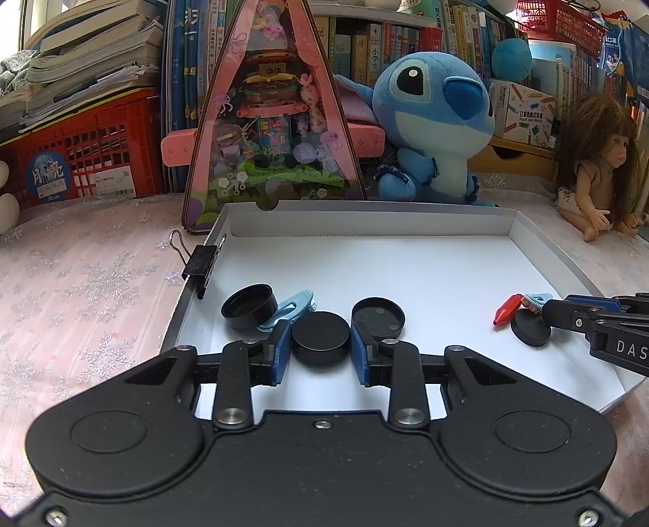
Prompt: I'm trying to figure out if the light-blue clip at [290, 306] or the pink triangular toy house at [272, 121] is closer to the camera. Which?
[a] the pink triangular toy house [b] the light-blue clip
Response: b

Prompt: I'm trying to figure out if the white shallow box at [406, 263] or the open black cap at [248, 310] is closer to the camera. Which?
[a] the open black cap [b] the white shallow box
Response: a

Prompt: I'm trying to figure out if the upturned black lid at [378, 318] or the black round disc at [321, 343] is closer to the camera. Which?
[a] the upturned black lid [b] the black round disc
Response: b

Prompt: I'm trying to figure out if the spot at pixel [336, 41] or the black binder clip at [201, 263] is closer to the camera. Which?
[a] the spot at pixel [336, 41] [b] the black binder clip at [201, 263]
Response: b

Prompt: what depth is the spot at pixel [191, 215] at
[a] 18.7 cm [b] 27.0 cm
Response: b

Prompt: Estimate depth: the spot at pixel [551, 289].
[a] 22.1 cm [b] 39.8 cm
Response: a

